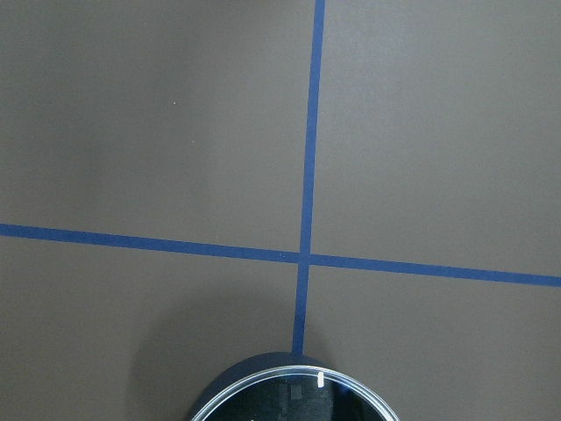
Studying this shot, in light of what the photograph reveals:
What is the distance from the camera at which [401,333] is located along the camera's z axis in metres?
0.377

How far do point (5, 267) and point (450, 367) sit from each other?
0.402 meters

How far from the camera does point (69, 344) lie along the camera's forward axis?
33.6cm

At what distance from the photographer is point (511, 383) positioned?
0.385 m

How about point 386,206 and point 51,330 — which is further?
point 386,206

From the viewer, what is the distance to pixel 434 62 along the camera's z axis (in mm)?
418

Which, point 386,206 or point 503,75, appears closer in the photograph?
point 386,206

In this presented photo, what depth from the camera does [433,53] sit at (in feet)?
1.377

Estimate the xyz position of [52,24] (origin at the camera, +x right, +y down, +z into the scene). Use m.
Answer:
(-0.208, -0.170, 0.368)

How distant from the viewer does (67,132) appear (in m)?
0.358

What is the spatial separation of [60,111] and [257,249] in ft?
0.696

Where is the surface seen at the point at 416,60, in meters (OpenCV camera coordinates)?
(0.139, -0.155, 0.416)

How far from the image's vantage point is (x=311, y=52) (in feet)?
1.314

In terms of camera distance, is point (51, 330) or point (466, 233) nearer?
point (51, 330)

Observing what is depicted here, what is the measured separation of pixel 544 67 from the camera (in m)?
0.437

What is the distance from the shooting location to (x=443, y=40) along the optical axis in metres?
0.424

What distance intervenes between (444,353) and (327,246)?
0.149 meters

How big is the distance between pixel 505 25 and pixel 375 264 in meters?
0.299

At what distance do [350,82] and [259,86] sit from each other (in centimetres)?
9.1

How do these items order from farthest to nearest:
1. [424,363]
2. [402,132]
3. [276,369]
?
[402,132], [424,363], [276,369]

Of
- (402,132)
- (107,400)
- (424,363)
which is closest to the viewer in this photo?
(107,400)

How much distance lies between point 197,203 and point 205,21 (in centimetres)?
17.7

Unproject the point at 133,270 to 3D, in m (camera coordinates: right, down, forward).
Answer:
(-0.126, 0.050, 0.351)
